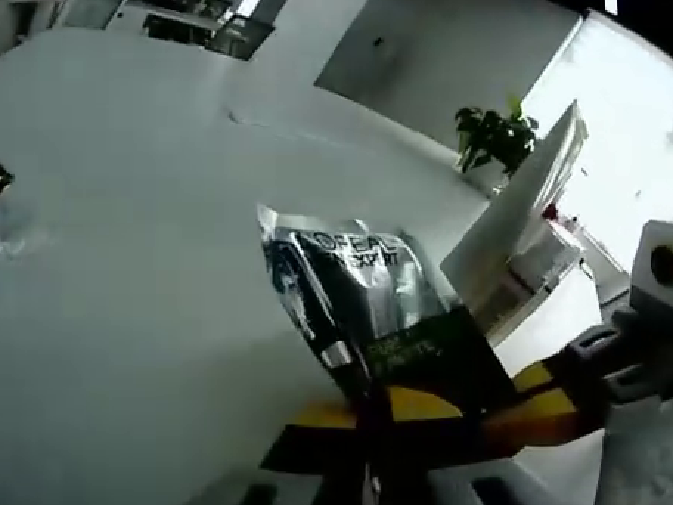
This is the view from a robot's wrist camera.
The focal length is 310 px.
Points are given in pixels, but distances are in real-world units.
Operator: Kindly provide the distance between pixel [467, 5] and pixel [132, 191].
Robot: ~3.42 meters.
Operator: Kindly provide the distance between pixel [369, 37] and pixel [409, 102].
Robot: ~1.08 meters.
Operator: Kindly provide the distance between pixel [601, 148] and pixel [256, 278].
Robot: ~2.63 meters.
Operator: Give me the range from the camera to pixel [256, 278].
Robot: ~0.19 meters.
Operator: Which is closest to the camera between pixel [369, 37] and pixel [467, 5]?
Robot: Pixel [467, 5].
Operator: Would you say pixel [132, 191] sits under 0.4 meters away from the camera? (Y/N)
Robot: Y.
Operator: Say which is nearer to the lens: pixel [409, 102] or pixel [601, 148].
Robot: Pixel [601, 148].
